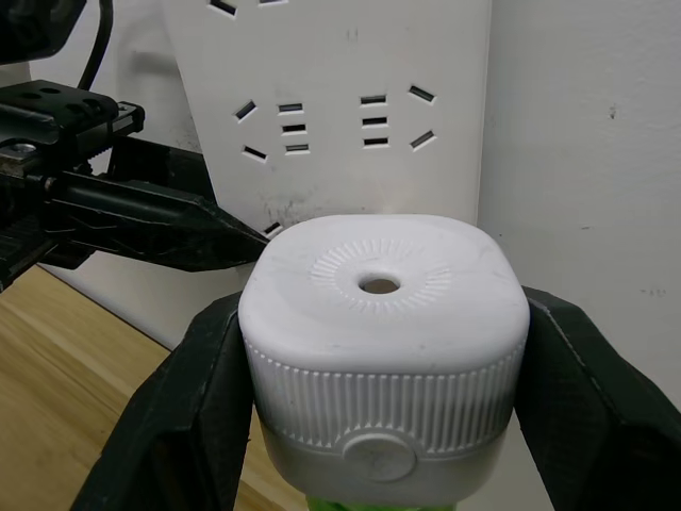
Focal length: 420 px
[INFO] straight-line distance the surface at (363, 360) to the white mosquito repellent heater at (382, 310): 12 millimetres
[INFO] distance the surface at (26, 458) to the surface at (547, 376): 396 millimetres
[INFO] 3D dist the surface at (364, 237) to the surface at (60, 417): 372 millimetres
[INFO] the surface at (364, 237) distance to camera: 101 millimetres
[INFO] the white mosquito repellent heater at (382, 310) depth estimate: 75 millimetres
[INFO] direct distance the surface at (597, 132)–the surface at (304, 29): 97 millimetres
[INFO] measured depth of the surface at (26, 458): 319 millimetres
